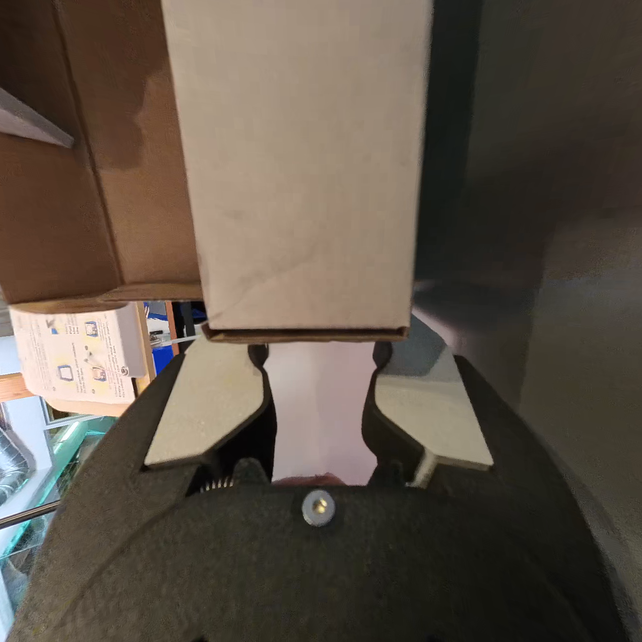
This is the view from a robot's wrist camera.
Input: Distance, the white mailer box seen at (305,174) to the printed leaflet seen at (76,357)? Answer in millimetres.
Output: 487
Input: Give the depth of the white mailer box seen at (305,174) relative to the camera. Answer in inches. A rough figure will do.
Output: 2
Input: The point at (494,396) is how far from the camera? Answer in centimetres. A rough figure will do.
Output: 7
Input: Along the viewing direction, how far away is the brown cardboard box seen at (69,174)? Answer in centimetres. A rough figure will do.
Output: 14
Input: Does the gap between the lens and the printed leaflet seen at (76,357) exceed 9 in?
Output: yes
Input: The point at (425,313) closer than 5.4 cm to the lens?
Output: no
